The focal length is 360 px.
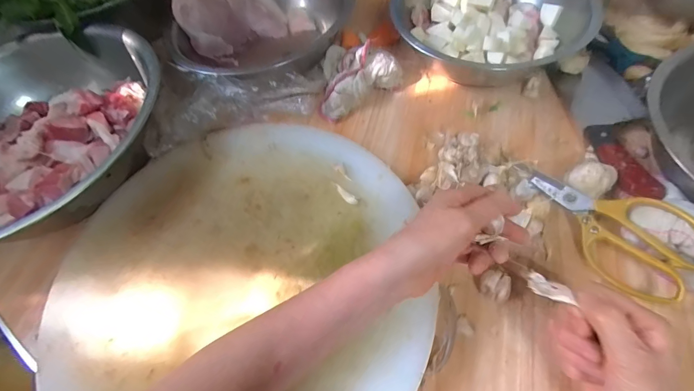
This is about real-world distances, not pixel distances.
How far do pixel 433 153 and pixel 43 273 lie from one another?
0.51 meters

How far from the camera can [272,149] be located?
1.526 feet

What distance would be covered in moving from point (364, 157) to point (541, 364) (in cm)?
28.0

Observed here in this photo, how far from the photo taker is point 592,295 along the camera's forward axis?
269mm

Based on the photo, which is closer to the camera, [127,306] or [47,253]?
[127,306]

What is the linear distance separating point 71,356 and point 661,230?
60.3cm

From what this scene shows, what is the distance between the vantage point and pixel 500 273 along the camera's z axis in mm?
368

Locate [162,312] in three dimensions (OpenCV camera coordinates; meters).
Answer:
(-0.193, 0.122, 0.374)

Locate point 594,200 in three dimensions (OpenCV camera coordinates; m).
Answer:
(0.270, 0.006, 0.391)

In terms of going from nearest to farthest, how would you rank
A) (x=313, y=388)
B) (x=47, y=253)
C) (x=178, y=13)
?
(x=313, y=388), (x=47, y=253), (x=178, y=13)

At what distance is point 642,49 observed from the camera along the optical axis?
0.50 metres

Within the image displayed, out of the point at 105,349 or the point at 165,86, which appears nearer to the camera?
the point at 105,349

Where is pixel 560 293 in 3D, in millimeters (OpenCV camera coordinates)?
(172, 79, 288)

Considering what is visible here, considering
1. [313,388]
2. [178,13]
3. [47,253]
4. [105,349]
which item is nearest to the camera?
[313,388]

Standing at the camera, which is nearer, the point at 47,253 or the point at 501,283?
the point at 501,283

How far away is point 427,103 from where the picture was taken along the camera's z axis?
0.52 metres

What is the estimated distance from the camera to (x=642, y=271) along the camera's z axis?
375 mm

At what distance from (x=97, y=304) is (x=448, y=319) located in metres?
0.37

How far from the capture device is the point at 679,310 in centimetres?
35.4

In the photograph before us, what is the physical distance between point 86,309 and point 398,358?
33.0 centimetres

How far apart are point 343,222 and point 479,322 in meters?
0.18

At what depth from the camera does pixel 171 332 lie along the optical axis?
1.192 feet

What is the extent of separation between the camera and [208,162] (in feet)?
1.50
